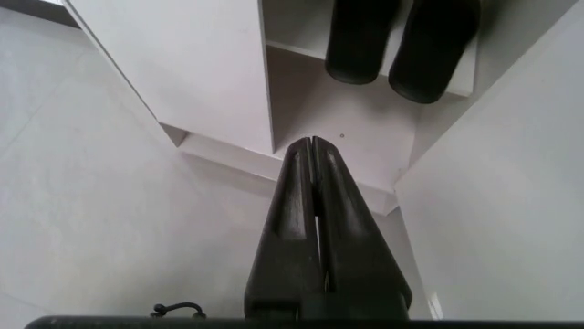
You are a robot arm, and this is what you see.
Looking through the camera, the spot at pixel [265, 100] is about 499 millimetres away.
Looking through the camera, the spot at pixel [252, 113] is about 553 millimetres away.
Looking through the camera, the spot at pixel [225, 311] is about 702 millimetres away.
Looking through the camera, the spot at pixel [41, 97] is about 905 millimetres away.
